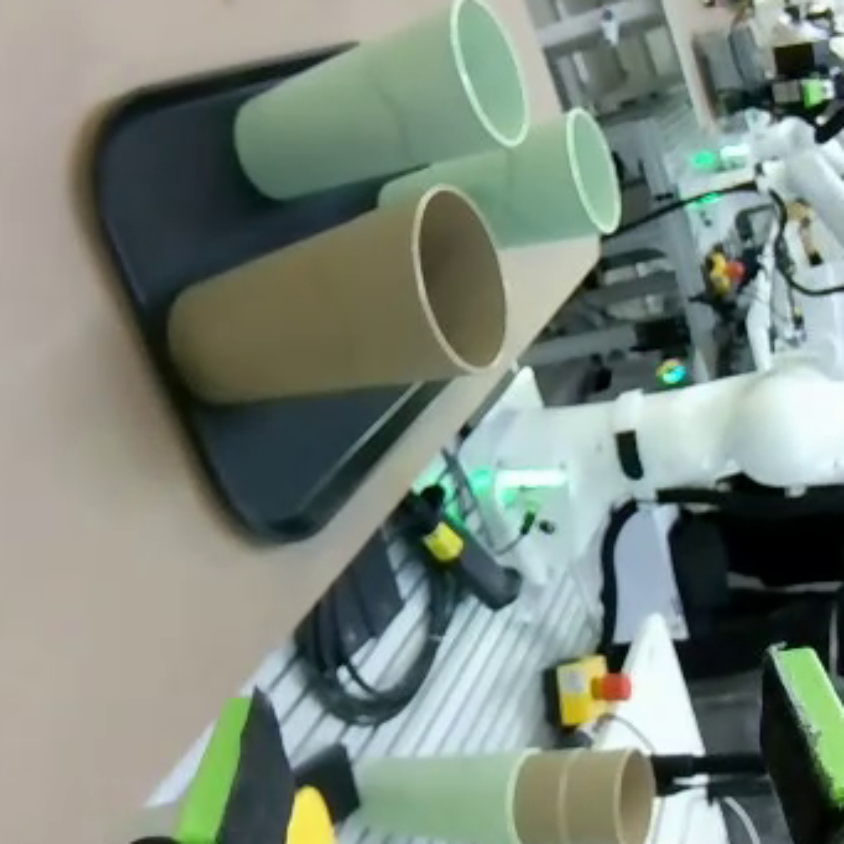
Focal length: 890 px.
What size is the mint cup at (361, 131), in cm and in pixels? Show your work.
Physical span ≈ 16.3 cm
Edge pixels: (255, 183), (516, 57)
Span in pixels = √((516 − 255)² + (183 − 57)²) = 290 px
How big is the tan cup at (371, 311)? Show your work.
Physical span ≈ 16.3 cm
Edge pixels: (186, 381), (499, 263)
Span in pixels = √((499 − 186)² + (381 − 263)²) = 335 px
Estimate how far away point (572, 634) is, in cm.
113.3
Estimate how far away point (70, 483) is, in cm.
36.2
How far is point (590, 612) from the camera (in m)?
1.19
